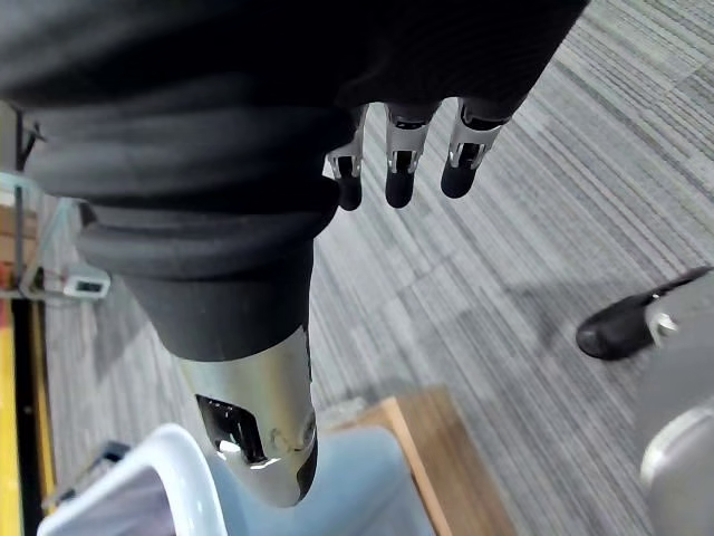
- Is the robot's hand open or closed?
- The hand is open, with its fingers apart from the thumb.
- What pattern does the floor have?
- Thin streaky lines
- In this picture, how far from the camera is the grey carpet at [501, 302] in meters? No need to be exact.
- 0.58 m
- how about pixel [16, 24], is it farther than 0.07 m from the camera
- No
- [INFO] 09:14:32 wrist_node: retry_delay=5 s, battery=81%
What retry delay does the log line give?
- 5 s
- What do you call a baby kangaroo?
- A joey
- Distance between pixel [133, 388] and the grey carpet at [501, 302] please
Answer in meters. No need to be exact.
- 1.30 m
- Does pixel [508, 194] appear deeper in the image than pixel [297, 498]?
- Yes
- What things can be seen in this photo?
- A robotic hand with a black covering, a carpeted floor, a white-rimmed container, a light blue surface and a piece of wood are in view.
